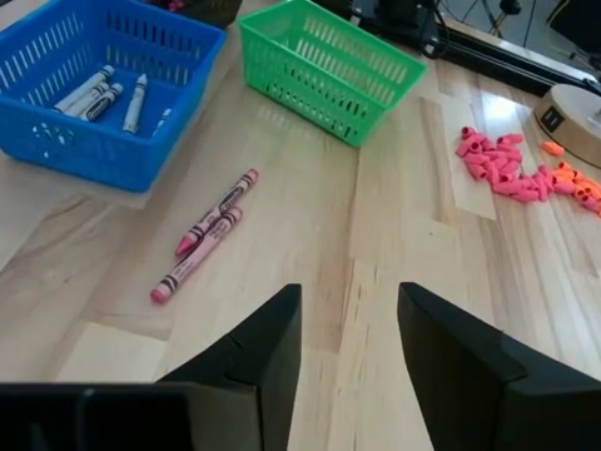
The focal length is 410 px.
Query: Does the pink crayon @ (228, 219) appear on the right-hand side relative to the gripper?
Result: no
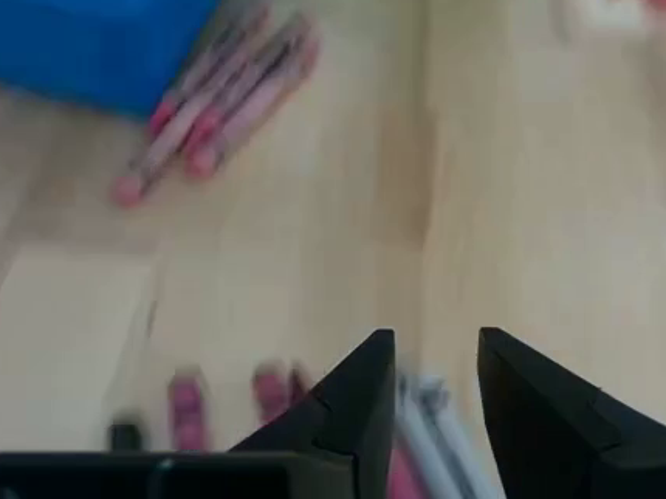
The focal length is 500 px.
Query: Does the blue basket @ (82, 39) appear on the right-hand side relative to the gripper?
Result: no
